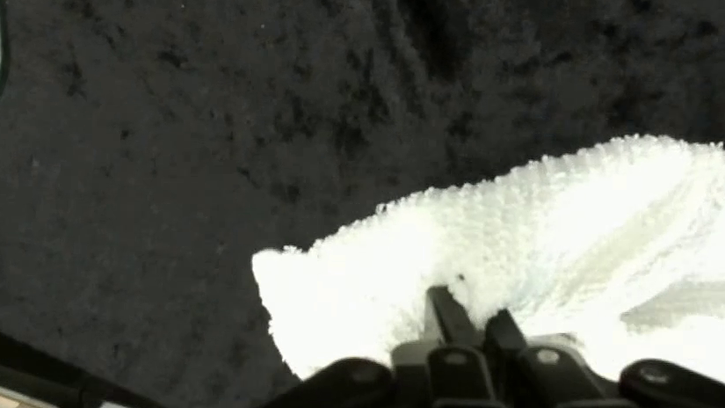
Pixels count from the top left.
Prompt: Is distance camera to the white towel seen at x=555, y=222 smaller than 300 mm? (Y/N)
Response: Y.

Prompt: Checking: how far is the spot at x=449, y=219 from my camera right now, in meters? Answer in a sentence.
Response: From the viewpoint of this photo, the spot at x=449, y=219 is 0.169 m away.

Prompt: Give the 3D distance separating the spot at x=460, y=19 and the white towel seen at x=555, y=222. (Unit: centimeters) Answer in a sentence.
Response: The straight-line distance between the spot at x=460, y=19 and the white towel seen at x=555, y=222 is 9.6 cm.

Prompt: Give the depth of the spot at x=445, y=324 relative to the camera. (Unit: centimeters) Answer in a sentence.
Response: The spot at x=445, y=324 is at a depth of 14.4 cm.

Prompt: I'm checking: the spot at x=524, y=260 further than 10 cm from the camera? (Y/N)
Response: Y.

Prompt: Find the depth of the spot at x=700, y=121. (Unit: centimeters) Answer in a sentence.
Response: The spot at x=700, y=121 is at a depth of 23.1 cm.

